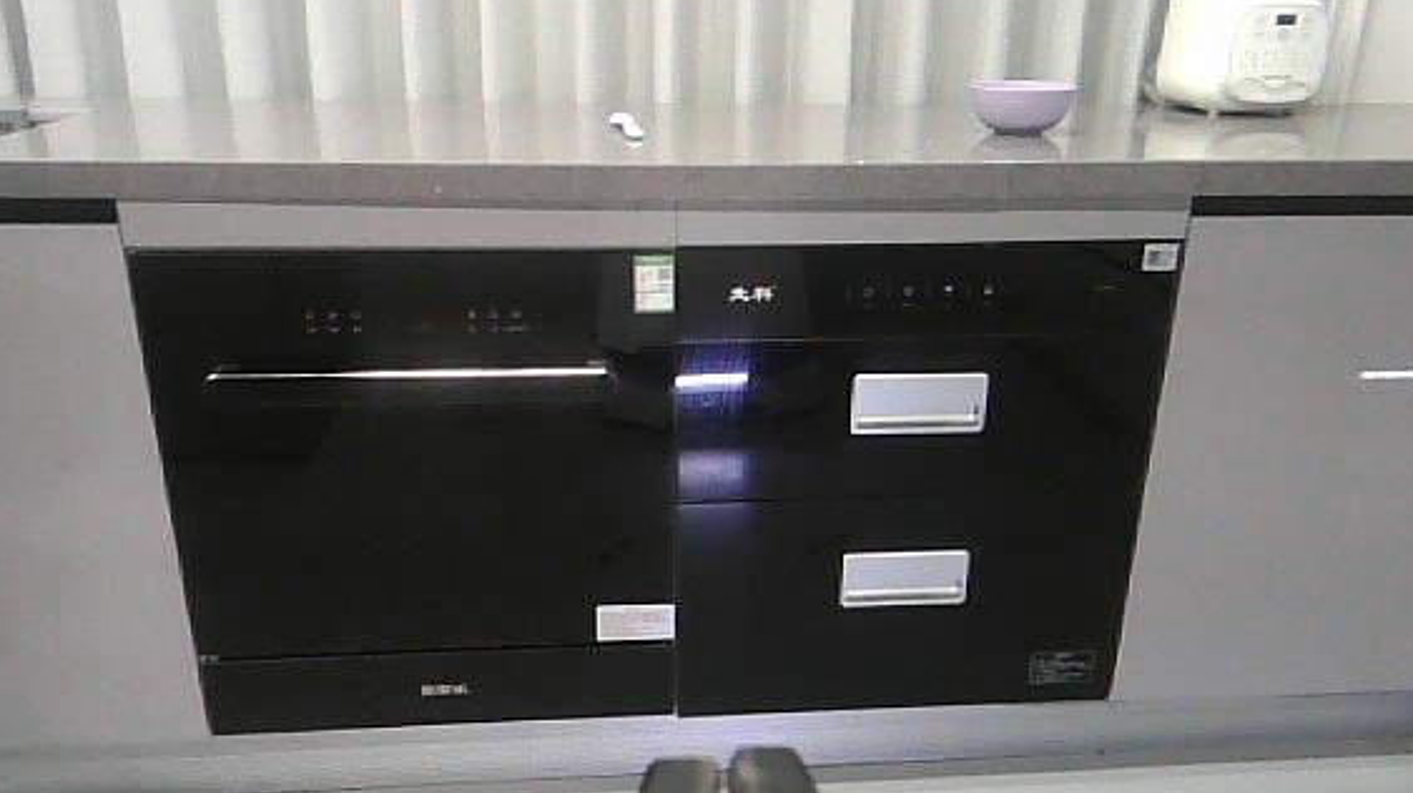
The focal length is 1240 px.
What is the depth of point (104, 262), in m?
1.301
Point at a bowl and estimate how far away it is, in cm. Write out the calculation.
Position in the image: (1020, 109)
Edge pixels: (975, 107), (1067, 107)
Size in pixels = 1067 - 975 = 92 px
Actual size ~ 11.1 cm
Depth = focal length * actual size / size in pixels = 1240 * 11.1 / 92 = 149.6 cm
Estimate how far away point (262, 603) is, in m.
1.487
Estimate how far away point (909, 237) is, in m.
1.385
